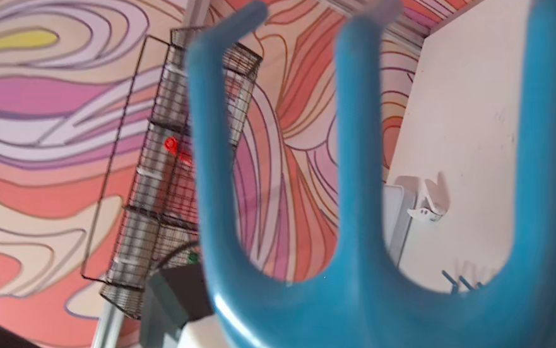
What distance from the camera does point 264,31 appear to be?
2.591 ft

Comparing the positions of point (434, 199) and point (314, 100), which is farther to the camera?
point (314, 100)

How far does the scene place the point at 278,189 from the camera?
2.562 feet

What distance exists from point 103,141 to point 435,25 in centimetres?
58.8

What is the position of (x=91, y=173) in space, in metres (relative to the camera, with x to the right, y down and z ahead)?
(-0.269, 0.006, 0.714)

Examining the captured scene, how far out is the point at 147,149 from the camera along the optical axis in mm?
706

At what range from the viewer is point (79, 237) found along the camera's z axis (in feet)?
2.314

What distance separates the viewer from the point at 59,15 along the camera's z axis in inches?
28.48

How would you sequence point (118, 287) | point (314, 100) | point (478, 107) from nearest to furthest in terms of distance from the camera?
point (478, 107) < point (118, 287) < point (314, 100)

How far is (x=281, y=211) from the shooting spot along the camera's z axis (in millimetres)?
781

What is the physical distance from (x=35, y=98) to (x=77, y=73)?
2.58 inches

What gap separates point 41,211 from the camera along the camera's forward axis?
2.297 ft

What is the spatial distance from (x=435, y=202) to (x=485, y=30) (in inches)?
9.54

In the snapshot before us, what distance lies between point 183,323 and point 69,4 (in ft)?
2.295

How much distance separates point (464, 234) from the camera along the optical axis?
47.9 centimetres

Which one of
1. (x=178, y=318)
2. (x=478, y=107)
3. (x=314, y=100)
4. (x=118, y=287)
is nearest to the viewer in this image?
(x=178, y=318)

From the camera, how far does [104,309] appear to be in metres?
0.698

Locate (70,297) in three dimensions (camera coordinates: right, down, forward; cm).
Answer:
(-30.4, 18.0, 69.8)

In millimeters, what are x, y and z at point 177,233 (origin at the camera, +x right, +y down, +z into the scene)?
(-148, 90, 696)

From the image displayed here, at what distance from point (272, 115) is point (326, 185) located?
0.149 m

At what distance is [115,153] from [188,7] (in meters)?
0.241

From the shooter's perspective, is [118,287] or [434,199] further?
[118,287]

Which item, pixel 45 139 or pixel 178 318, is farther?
pixel 45 139
